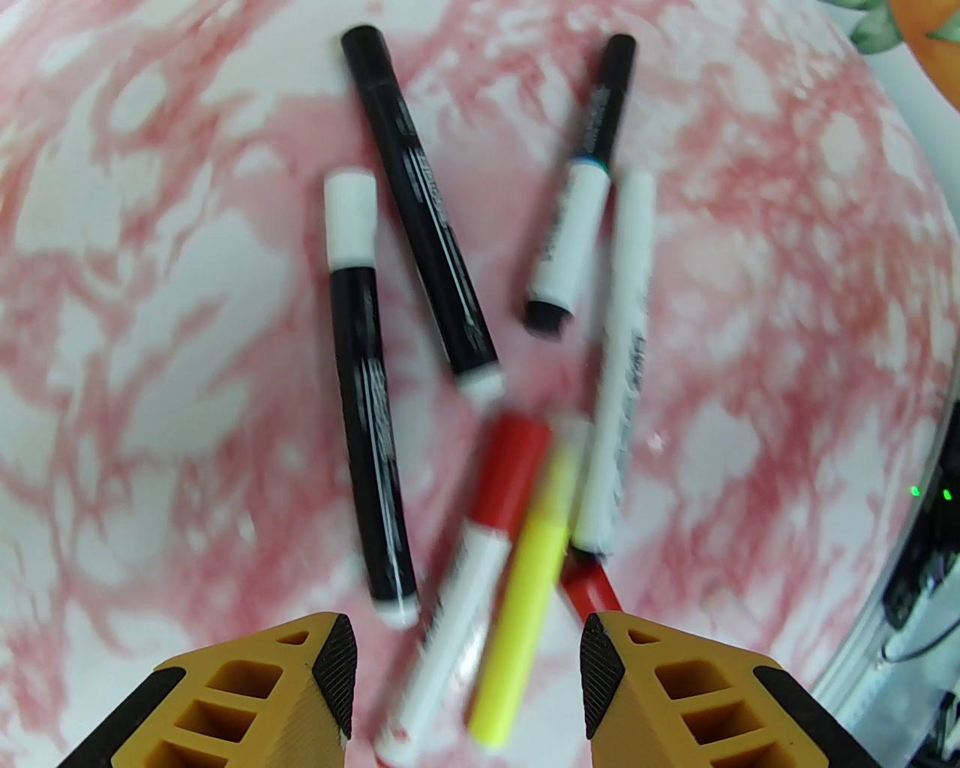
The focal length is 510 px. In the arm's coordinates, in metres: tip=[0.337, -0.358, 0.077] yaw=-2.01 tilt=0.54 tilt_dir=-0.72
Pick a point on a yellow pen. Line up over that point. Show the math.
Yellow pen: pixel (538, 553)
Where the gripper would land: (407, 545)
Gap right in the picture: about 0.043 m
Gap up in the picture: about -0.006 m
Picture right, in the arm's axes = (cos(yaw), sin(yaw)) = (cos(-2.01), sin(-2.01)) = (-0.425, -0.905)
Picture up, in the arm's axes = (-sin(yaw), cos(yaw)) = (0.905, -0.425)
Move = gap right * picture right + gap up * picture up = 0.043 * (-0.425, -0.905) + (-0.006) * (0.905, -0.425) = (-0.024, -0.036) m
New position = tip + move = (0.337, -0.358) + (-0.024, -0.036) = (0.313, -0.394) m
Length of the move = sqrt((-0.024)^2 + (-0.036)^2) = 0.043 m
Lined up to begin with (within 0.02 m)? 0.043 >= 0.02, so no
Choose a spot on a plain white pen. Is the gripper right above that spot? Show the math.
Plain white pen: pixel (631, 262)
Where the gripper would land: (407, 545)
Gap right in the picture: about 0.077 m
Gap up in the picture: about 0.093 m
Picture right, in the arm's axes = (cos(yaw), sin(yaw)) = (cos(-2.01), sin(-2.01)) = (-0.425, -0.905)
Picture up, in the arm's axes = (-sin(yaw), cos(yaw)) = (0.905, -0.425)
Move = gap right * picture right + gap up * picture up = 0.077 * (-0.425, -0.905) + 0.093 * (0.905, -0.425) = (0.051, -0.109) m
New position = tip + move = (0.337, -0.358) + (0.051, -0.109) = (0.388, -0.467) m
Length of the move = sqrt(0.051^2 + (-0.109)^2) = 0.120 m
Lined up (within 0.02 m)? 0.120 >= 0.02, so no
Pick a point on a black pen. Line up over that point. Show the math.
Black pen: pixel (468, 345)
Where the gripper would land: (407, 545)
Gap right in the picture: about 0.018 m
Gap up in the picture: about 0.060 m
Picture right, in the arm's axes = (cos(yaw), sin(yaw)) = (cos(-2.01), sin(-2.01)) = (-0.425, -0.905)
Picture up, in the arm's axes = (-sin(yaw), cos(yaw)) = (0.905, -0.425)
Move = gap right * picture right + gap up * picture up = 0.018 * (-0.425, -0.905) + 0.060 * (0.905, -0.425) = (0.047, -0.042) m
New position = tip + move = (0.337, -0.358) + (0.047, -0.042) = (0.384, -0.400) m
Length of the move = sqrt(0.047^2 + (-0.042)^2) = 0.063 m
Lined up to begin with (within 0.02 m)? 0.063 >= 0.02, so no
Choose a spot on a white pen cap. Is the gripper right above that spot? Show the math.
White pen cap: pixel (348, 187)
Where the gripper would land: (407, 545)
Gap right in the picture: about -0.021 m
Gap up in the picture: about 0.111 m
Picture right, in the arm's axes = (cos(yaw), sin(yaw)) = (cos(-2.01), sin(-2.01)) = (-0.425, -0.905)
Picture up, in the arm's axes = (-sin(yaw), cos(yaw)) = (0.905, -0.425)
Move = gap right * picture right + gap up * picture up = -0.021 * (-0.425, -0.905) + 0.111 * (0.905, -0.425) = (0.109, -0.028) m
New position = tip + move = (0.337, -0.358) + (0.109, -0.028) = (0.446, -0.386) m
Length of the move = sqrt(0.109^2 + (-0.028)^2) = 0.113 m
Lined up (within 0.02 m)? 0.113 >= 0.02, so no
